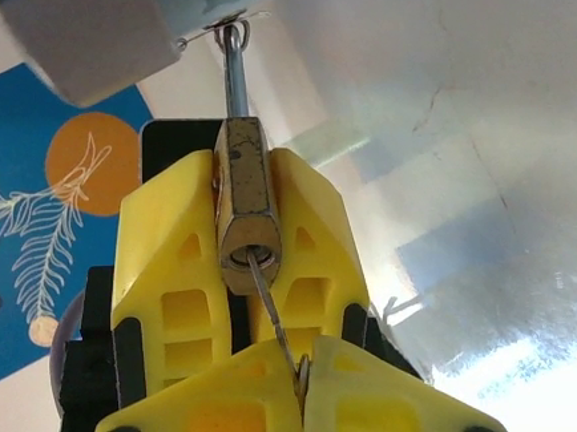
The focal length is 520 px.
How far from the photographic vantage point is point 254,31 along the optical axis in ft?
1.181

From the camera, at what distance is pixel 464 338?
0.250m

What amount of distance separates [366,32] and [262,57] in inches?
9.11

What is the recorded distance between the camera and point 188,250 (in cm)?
10.8

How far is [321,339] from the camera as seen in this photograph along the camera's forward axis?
0.090 meters

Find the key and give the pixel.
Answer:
(273, 315)

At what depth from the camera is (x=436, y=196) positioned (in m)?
0.185

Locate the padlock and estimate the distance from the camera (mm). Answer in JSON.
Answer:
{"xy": [241, 193], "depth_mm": 96}

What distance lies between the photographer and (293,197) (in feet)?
0.347

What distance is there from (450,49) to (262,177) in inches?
2.37

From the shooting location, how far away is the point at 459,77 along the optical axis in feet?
0.413

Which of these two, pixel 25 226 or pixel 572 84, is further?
pixel 25 226

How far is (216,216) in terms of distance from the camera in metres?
0.104

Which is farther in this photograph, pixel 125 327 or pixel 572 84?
pixel 125 327

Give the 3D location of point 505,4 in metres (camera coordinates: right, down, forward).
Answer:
(0.041, -0.040, 0.095)

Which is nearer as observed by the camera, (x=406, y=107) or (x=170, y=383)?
(x=170, y=383)

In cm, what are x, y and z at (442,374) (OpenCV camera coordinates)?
(10.2, 10.5, 35.4)

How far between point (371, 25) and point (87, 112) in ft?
2.382

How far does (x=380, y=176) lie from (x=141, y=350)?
153 mm
